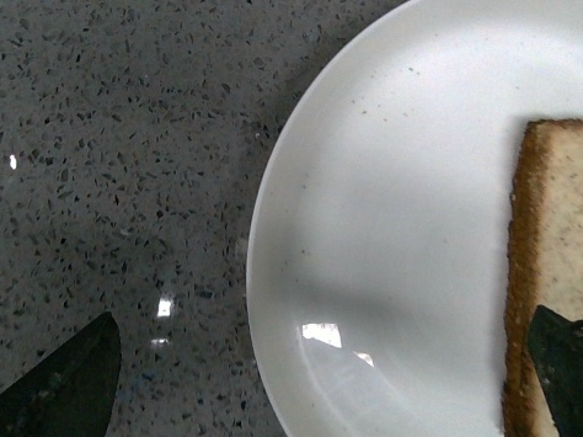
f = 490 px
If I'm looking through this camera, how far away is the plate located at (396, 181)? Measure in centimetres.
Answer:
Approximately 16.4 centimetres.
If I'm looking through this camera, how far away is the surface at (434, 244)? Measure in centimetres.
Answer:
Approximately 16.5 centimetres.
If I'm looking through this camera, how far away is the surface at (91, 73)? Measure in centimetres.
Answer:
Approximately 15.0 centimetres.
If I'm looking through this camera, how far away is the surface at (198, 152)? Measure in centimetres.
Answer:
Approximately 15.6 centimetres.
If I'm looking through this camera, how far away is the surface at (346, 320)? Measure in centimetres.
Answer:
Approximately 15.8 centimetres.
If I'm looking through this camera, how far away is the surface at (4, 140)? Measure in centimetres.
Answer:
Approximately 14.4 centimetres.
